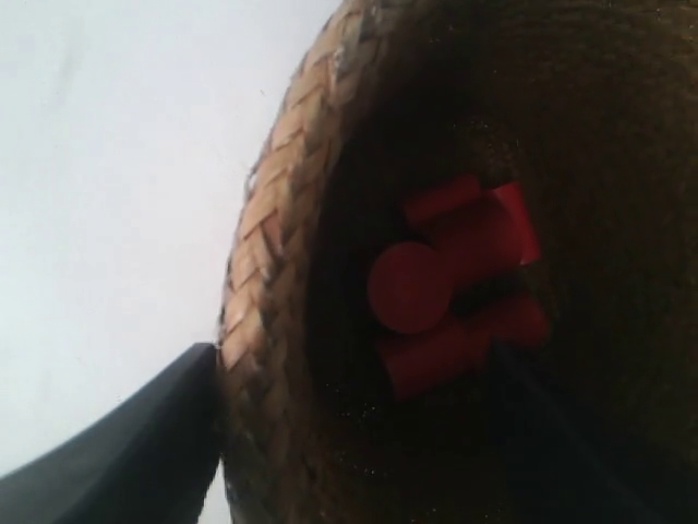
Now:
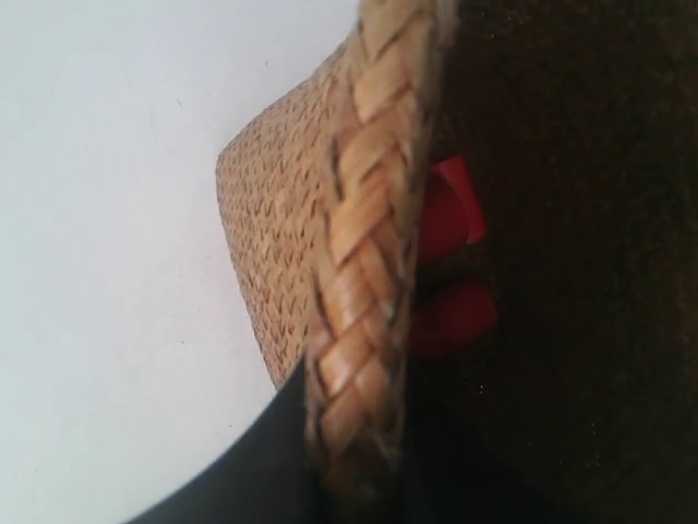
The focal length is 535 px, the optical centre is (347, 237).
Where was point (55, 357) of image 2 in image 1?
[147, 303]
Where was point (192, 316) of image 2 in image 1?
hidden
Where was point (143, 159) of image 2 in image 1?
[232, 136]
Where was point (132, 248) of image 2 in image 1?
[218, 213]
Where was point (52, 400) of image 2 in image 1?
[143, 340]
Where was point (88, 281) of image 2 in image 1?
[179, 239]
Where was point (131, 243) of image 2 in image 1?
[217, 210]
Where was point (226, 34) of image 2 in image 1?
[312, 26]
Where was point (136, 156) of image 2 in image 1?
[227, 133]
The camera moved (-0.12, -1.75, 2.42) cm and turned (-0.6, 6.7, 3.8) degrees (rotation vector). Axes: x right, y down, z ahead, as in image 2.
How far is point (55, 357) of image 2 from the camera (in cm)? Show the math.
Same point in image 1: (147, 303)
Lens distortion: small
Without the rotation = (147, 303) rotated by (0.6, -6.7, -3.8) degrees = (77, 317)
Disparity in y = 317 - 357 = -40 px
Pixels from centre = 317 - 237 = 80 px
Depth = (focal length × move down - pixels from centre × move ahead) / disparity = (535 × (-1.75) - 80 × 2.42) / (-40) = (-936.25 - 193.6) / (-40) = -1129.85 / (-40) = 28.2 cm
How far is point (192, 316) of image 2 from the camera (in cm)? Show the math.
Same point in image 1: hidden, so can't triangulate
Depth by eye ≈ 30.9 cm
